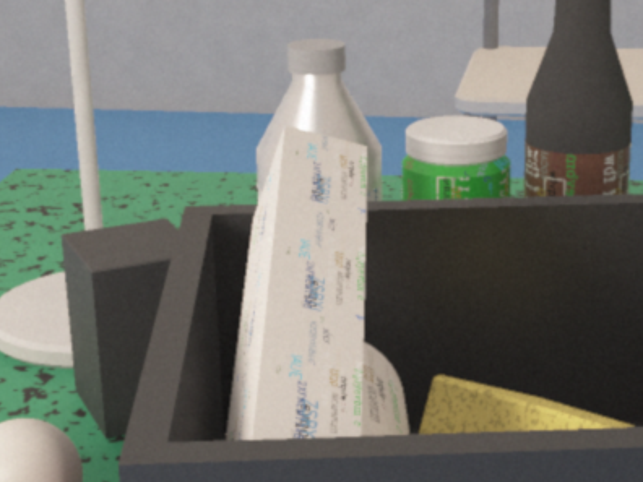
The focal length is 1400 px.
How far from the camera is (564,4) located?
757mm

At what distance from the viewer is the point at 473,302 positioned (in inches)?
26.80

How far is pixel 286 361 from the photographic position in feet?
1.595

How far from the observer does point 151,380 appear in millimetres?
489

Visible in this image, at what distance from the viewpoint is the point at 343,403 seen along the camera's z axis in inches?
18.82

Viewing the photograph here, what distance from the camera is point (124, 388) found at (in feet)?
2.309

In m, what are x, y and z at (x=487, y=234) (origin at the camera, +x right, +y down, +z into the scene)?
(0.080, -0.003, 0.669)

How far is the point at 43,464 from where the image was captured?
60.1 centimetres

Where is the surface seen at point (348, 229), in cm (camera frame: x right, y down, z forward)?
(1.1, -0.4, 55.3)

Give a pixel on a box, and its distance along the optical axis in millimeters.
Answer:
(304,296), 515 millimeters

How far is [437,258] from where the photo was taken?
2.208 ft
